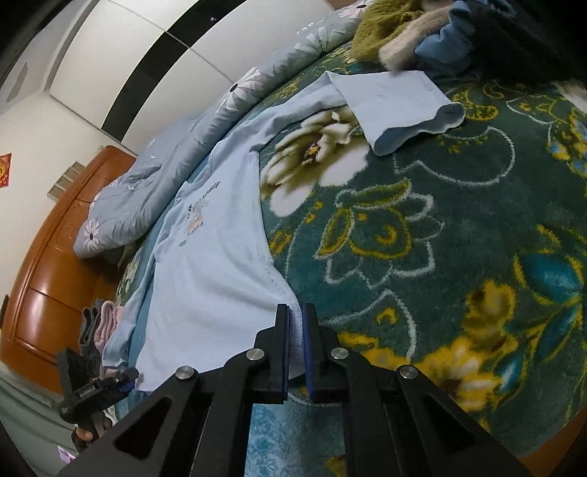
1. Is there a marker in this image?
no
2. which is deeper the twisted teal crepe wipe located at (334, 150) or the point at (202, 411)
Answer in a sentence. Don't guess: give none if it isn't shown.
none
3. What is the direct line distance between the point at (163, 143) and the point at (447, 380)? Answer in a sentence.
I get 1473 mm.
